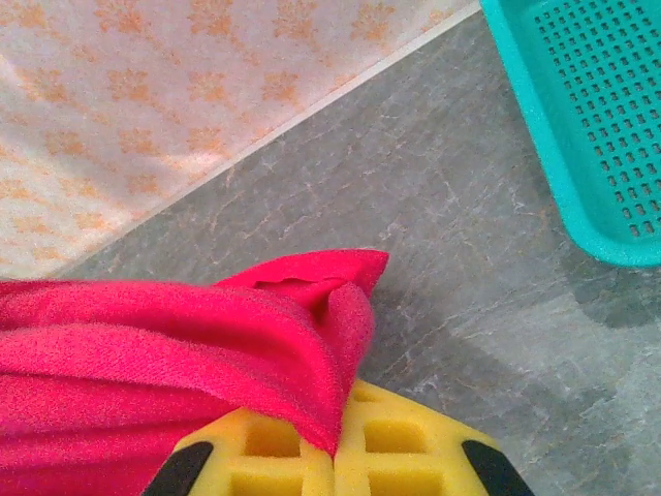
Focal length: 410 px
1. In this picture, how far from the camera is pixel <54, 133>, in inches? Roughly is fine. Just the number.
21
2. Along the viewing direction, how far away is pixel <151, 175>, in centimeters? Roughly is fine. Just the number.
64
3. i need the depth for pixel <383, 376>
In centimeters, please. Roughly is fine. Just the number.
38
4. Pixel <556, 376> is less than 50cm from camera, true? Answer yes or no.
yes
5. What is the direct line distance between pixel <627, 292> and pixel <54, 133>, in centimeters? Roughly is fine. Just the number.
67
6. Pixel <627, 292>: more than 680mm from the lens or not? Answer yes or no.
no
